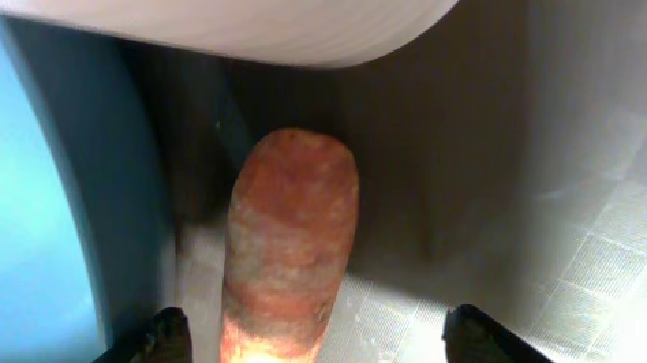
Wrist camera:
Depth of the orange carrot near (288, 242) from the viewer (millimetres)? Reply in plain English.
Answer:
The range from the camera to the orange carrot near (288, 242) is 87 millimetres.
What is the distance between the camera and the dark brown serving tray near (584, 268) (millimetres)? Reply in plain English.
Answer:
Seen from the camera, the dark brown serving tray near (584, 268) lies at a depth of 95 millimetres.
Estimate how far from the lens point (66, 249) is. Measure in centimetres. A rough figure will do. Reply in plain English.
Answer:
The depth of point (66, 249) is 14 centimetres.
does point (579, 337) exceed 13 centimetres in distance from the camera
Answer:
No
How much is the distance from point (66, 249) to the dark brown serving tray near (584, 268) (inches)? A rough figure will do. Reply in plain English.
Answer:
The real-world distance between point (66, 249) and the dark brown serving tray near (584, 268) is approximately 6 inches.
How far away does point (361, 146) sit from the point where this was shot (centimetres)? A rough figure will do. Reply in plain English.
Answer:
Point (361, 146) has a depth from the camera of 10 centimetres.
